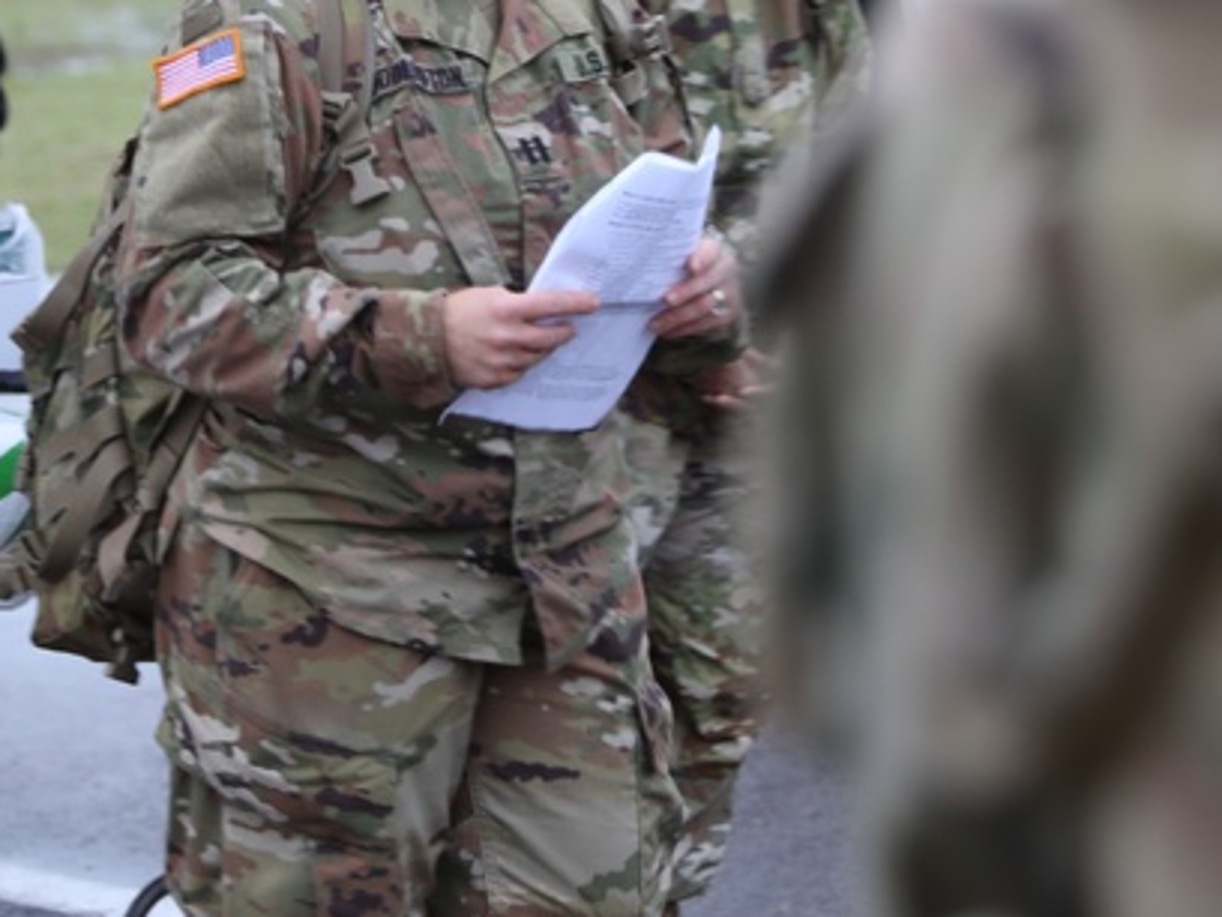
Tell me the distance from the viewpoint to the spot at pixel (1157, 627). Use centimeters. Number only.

228

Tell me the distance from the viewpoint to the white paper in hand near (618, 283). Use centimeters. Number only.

412

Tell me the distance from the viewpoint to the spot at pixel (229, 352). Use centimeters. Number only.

408

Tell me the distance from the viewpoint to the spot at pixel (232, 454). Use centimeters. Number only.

421

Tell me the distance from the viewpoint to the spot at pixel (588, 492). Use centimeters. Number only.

423

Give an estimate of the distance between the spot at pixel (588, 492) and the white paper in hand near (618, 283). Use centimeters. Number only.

21

